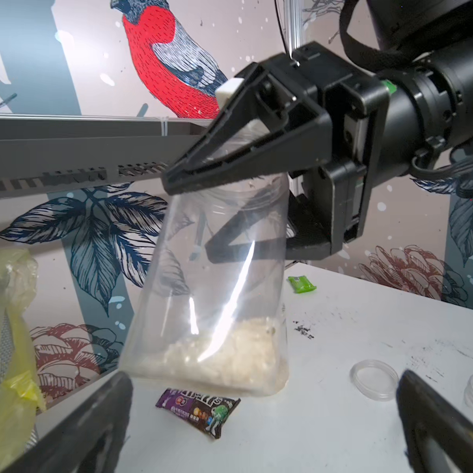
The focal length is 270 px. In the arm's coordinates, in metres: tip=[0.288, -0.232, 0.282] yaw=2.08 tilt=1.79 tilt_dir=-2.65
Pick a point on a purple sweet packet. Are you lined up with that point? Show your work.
Purple sweet packet: at (198, 409)
Spot straight below the gripper: (263, 392)
Gap right in the image ≈ -0.116 m
Gap up in the image ≈ 0.235 m (as if seen from straight overhead; perspective puts the point's pixel below the landing spot)
Image right, in the arm's axes = (cos(yaw), sin(yaw)) = (cos(2.08), sin(2.08)) = (-0.487, 0.873)
Image up, in the arm's axes = (-sin(yaw), cos(yaw)) = (-0.873, -0.487)
Move = gap right * image right + gap up * image up = -0.116 * (-0.487, 0.873) + 0.235 * (-0.873, -0.487) = (-0.149, -0.216) m
Target = tip + move = (0.288, -0.232) + (-0.149, -0.216) = (0.139, -0.448) m
Length of the move = sqrt((-0.149)^2 + (-0.216)^2) = 0.262 m
Lined up (within 0.02 m)? 0.262 >= 0.02, so no
